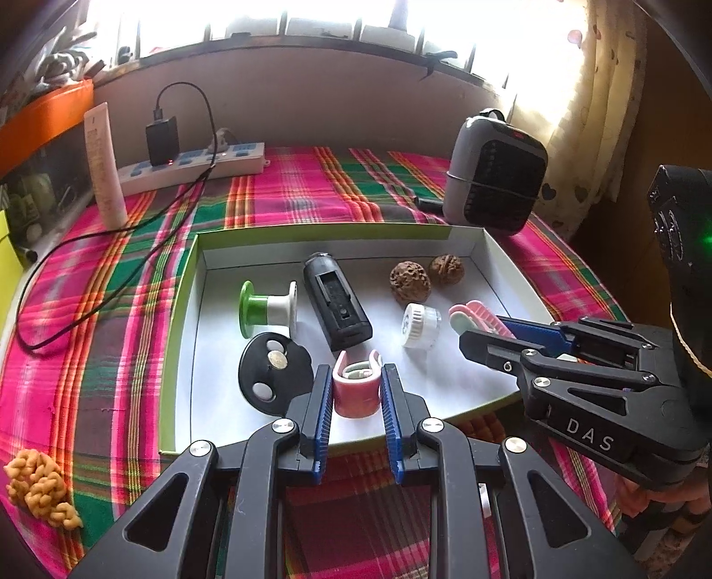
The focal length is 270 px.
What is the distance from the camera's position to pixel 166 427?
0.086m

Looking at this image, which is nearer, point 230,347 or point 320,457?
point 320,457

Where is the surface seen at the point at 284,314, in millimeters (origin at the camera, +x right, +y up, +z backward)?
(-38, -6, -142)

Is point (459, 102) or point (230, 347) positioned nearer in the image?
point (230, 347)

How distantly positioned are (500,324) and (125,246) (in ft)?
1.070

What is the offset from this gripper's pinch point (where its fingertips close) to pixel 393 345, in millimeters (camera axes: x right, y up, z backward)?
(23, 8, -39)

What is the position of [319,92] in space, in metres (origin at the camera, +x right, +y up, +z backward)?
(-0.066, 0.382, -0.388)

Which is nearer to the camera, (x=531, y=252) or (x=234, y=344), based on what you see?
(x=234, y=344)

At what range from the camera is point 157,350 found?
5.50 inches

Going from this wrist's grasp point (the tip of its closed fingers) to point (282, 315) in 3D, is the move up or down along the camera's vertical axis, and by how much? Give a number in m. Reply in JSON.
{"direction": "up", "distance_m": 0.028}

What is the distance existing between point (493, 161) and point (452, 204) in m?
0.066

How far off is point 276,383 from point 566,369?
0.420ft

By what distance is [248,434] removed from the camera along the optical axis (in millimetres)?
119

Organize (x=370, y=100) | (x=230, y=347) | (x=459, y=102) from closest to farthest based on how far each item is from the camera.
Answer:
(x=230, y=347) < (x=370, y=100) < (x=459, y=102)

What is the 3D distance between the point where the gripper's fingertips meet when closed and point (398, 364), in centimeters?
4.0

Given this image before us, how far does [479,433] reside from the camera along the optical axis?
136mm

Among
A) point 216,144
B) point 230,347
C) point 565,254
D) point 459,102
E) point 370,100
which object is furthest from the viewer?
point 459,102

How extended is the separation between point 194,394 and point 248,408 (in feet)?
0.107

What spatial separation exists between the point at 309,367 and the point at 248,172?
0.956ft

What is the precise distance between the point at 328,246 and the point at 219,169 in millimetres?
226

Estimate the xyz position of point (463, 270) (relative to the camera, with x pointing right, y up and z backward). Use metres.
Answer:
(0.083, 0.025, -0.201)

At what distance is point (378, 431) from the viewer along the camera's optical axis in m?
0.132

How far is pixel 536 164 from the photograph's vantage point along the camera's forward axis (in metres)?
0.220

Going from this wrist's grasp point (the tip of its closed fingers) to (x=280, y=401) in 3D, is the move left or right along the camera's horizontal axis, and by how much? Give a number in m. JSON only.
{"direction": "left", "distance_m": 0.035}

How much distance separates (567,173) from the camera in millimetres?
521

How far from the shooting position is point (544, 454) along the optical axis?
0.127 metres

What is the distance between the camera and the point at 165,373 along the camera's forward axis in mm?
98
